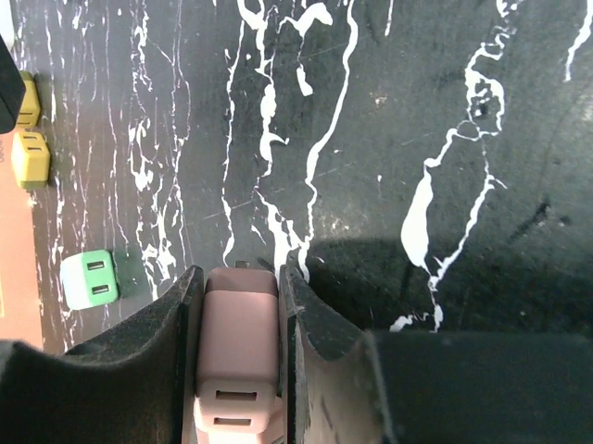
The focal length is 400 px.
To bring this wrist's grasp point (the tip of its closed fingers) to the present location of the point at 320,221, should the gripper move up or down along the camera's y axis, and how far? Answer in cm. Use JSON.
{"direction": "up", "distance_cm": 1.9}

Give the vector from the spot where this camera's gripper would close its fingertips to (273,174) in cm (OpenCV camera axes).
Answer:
(1.1, -3.8, 1.0)

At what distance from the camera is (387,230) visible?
0.126 meters

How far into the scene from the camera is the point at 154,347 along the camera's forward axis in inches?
2.83

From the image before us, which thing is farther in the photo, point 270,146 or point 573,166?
point 270,146

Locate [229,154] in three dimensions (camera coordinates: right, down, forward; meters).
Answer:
(-0.030, -0.030, 0.177)

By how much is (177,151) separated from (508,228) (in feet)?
0.527

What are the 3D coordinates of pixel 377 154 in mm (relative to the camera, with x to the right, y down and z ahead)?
(24, -21, 125)

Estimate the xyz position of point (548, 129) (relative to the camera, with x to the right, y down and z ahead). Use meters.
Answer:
(0.056, -0.021, 0.094)

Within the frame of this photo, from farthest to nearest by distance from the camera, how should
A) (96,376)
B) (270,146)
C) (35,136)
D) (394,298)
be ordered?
1. (35,136)
2. (270,146)
3. (394,298)
4. (96,376)

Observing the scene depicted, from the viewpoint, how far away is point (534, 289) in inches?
3.93

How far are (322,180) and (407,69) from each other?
4.4 centimetres

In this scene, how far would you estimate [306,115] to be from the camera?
14.4cm

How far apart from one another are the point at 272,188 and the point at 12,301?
1.622 ft

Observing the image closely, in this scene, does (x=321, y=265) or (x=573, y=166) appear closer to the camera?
(x=573, y=166)

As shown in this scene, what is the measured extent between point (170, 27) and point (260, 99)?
8.2cm

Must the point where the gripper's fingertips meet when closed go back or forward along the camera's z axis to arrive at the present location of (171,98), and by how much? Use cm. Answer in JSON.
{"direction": "forward", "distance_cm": 5.8}

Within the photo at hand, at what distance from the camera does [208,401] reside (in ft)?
0.394

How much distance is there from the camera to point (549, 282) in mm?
98

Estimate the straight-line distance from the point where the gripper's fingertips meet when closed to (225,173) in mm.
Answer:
54

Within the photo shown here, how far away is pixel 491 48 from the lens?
0.100 meters

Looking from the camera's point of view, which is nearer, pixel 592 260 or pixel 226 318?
pixel 592 260

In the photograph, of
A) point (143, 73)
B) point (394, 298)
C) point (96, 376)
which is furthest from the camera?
point (143, 73)

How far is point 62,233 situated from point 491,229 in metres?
0.398

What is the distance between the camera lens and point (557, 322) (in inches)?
3.75

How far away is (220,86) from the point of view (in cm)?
17.6

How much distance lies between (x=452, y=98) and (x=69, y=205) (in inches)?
13.93
